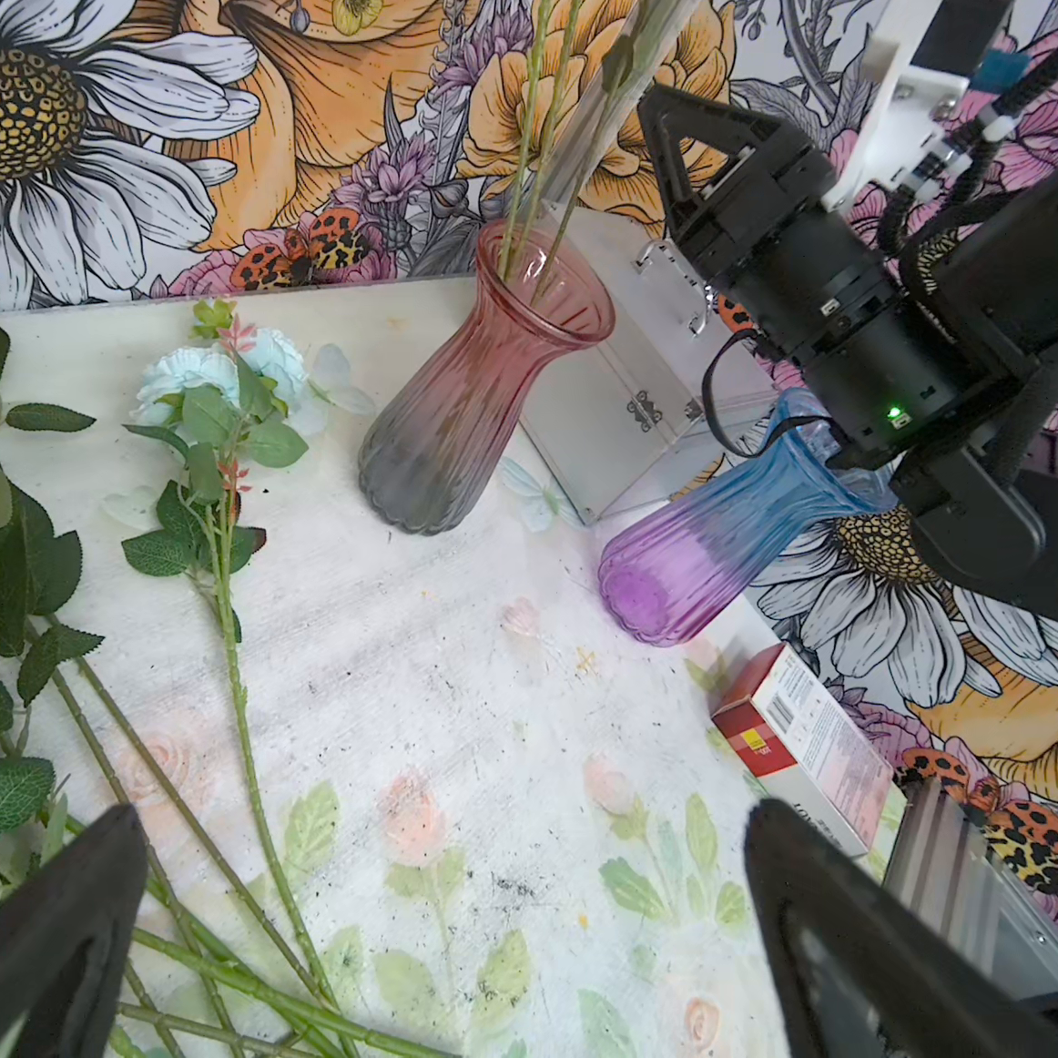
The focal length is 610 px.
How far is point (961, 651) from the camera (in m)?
0.603
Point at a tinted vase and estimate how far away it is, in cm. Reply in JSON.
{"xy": [682, 563], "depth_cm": 50.3}
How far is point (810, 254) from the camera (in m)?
0.288
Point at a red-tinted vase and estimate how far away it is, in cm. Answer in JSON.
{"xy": [439, 433], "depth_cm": 43.4}
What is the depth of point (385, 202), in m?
0.628
